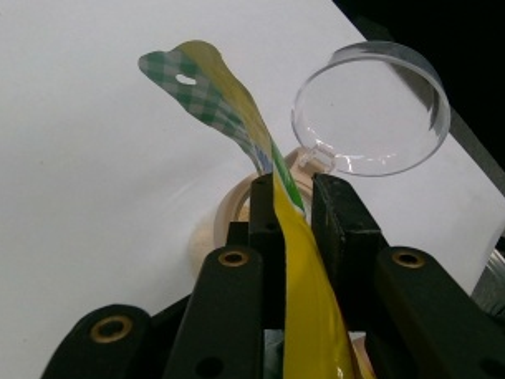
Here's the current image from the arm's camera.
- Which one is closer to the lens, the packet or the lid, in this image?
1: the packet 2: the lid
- 1
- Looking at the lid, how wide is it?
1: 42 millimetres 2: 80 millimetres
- 2
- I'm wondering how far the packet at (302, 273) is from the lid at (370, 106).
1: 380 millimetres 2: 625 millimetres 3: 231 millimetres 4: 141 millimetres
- 4
